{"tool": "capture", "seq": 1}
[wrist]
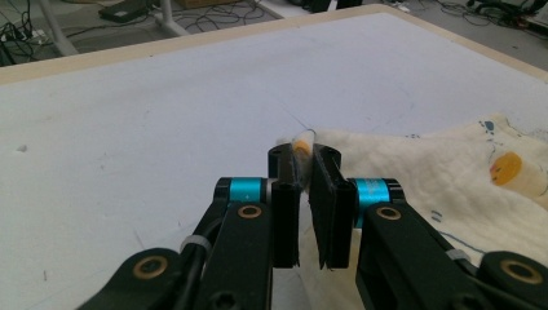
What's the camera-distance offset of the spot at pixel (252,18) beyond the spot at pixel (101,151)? About 190.0 centimeters.
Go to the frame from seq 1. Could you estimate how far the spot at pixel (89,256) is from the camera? About 14.5 centimeters.
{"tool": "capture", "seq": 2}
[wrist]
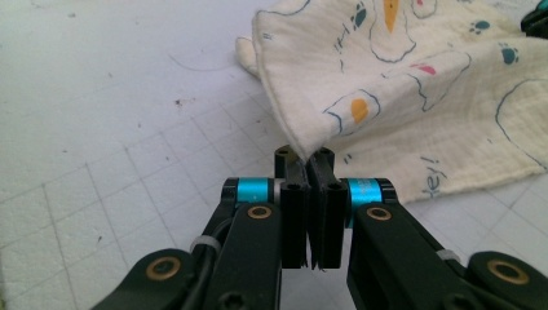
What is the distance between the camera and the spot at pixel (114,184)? About 13.7 centimeters.
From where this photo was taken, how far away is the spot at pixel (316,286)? About 11.3 centimeters.
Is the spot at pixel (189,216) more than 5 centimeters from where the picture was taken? Yep.
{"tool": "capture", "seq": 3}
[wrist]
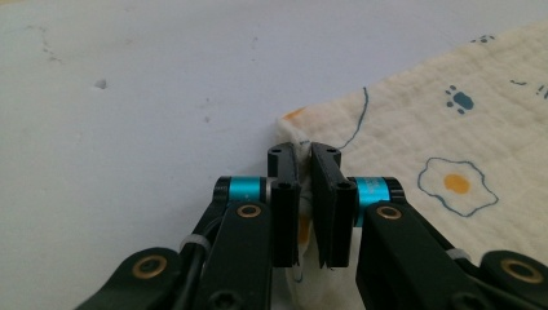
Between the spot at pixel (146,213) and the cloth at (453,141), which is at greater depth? The cloth at (453,141).
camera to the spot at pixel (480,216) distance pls About 11.0 centimeters.
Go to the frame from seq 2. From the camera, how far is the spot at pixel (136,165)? About 14.5 centimeters.
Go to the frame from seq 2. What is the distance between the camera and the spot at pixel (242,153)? About 15.3 centimeters.
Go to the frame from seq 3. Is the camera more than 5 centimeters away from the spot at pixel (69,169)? Yep.
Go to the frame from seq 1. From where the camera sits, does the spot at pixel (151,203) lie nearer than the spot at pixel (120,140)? Yep.
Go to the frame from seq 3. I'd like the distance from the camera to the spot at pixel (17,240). About 9.9 centimeters.
